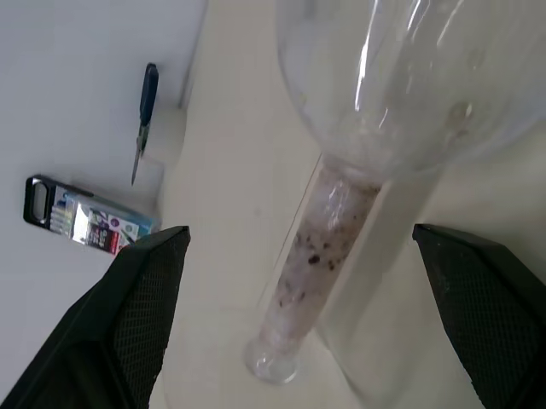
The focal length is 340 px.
Point (160, 72) to point (430, 286), how far? Answer in centimeters. Write numbers in words.
forty-five centimetres

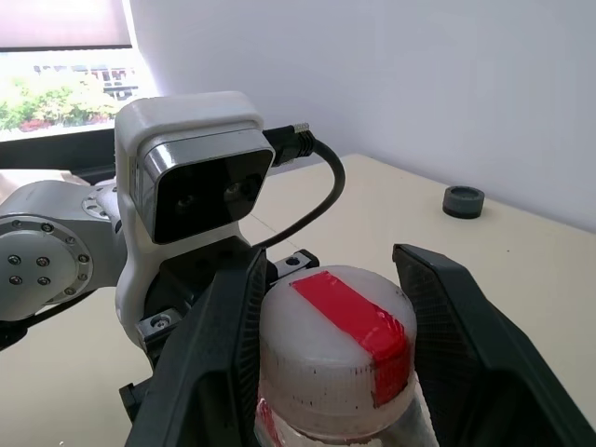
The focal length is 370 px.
Point (179, 120) to the red tape @ (350, 311), how far? Answer in centimeters. Write numbers in words.
eight centimetres

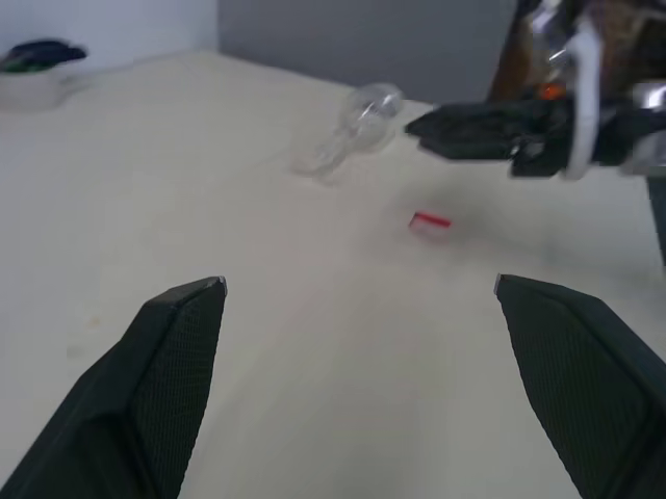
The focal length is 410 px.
Point (341, 157) to the small red-and-white cap @ (431, 220), how far? Answer in centimeters. Write numbers in words.
thirteen centimetres

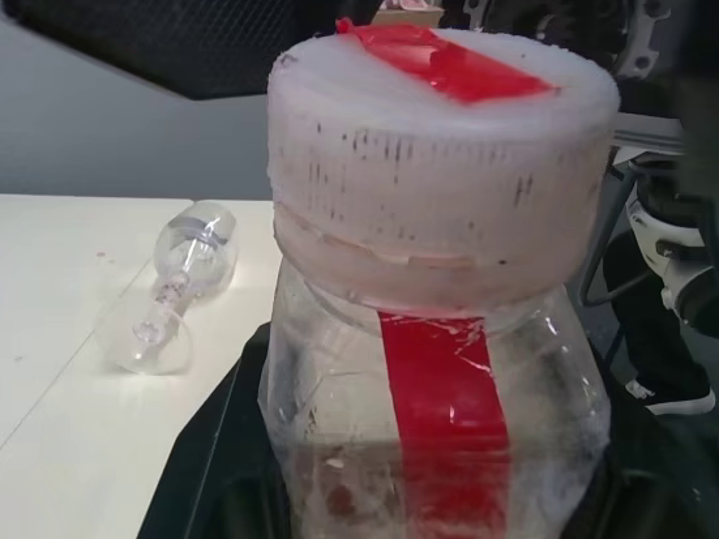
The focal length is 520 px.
Point (223, 440) to point (227, 257), how far? Answer in centimeters. Write numbers in words.
forty centimetres

